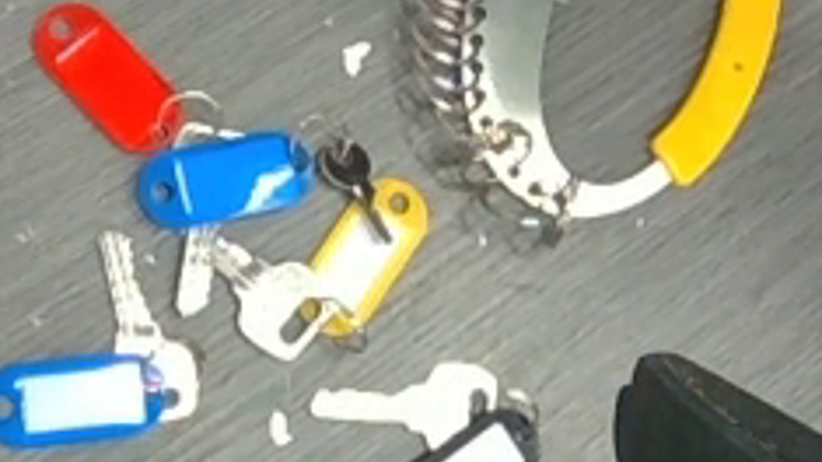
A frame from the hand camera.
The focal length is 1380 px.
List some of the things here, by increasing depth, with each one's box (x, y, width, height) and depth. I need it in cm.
1. silver key: [98, 231, 101, 189], 36.2 cm
2. silver key: [175, 228, 42, 90], 36.6 cm
3. silver key: [210, 238, 129, 126], 36.9 cm
4. red key tag: [35, 4, 147, 150], 36.9 cm
5. blue key tag: [136, 133, 179, 98], 37.0 cm
6. yellow key tag: [311, 178, 119, 158], 37.5 cm
7. silver key: [308, 360, 192, 88], 37.6 cm

